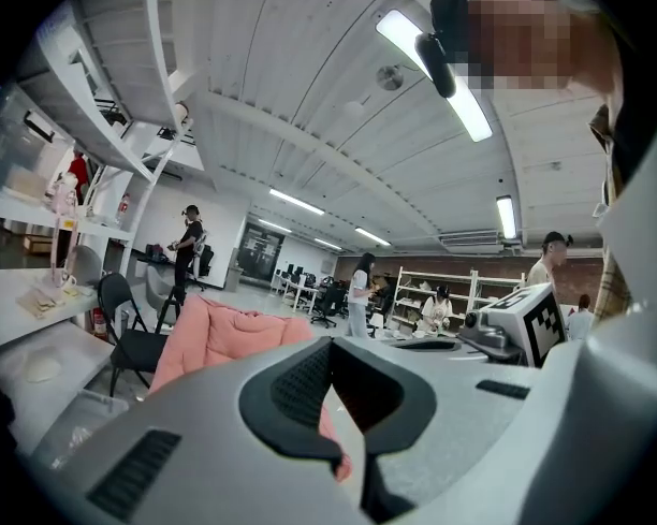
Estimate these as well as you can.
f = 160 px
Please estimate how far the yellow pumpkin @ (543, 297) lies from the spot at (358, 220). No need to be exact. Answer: This photo doesn't show any yellow pumpkin.
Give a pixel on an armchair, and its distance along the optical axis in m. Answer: (230, 331), 0.7 metres
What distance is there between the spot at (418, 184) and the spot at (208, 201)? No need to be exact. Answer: 5.0 metres
